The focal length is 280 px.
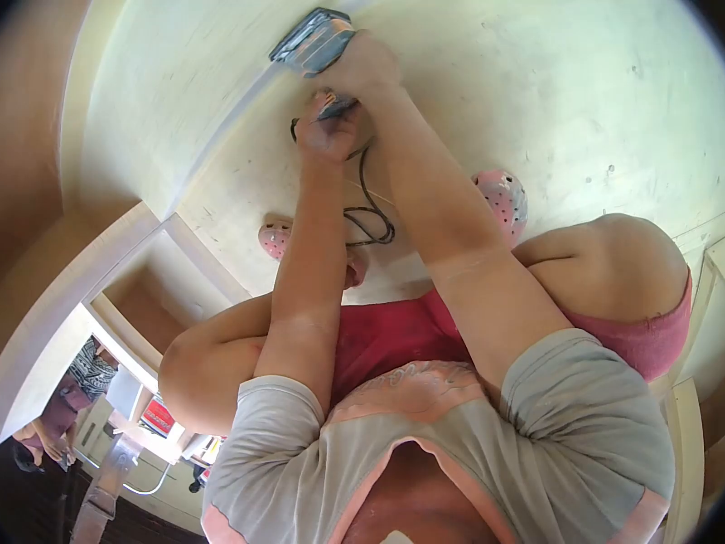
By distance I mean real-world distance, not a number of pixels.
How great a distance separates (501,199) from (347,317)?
0.300m

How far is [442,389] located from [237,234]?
637mm

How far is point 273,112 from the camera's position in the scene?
438 mm

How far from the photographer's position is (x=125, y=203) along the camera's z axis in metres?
0.601

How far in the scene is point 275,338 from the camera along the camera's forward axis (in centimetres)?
29.6

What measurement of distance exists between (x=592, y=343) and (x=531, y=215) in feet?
1.190

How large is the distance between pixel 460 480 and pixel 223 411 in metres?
0.233

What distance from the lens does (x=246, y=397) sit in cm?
24.5

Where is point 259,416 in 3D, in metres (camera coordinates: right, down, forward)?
(-0.093, 0.133, 0.218)

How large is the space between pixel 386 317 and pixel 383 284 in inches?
8.63

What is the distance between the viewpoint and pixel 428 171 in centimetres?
23.7

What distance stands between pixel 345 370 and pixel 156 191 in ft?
2.081

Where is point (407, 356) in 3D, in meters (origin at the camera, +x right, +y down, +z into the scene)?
(0.057, 0.105, 0.335)

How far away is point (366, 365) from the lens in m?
0.341

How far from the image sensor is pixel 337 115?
1.173ft

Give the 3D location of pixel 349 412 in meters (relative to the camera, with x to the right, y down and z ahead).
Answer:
(-0.011, 0.127, 0.231)

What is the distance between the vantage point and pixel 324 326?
31.2cm

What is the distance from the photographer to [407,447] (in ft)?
0.537
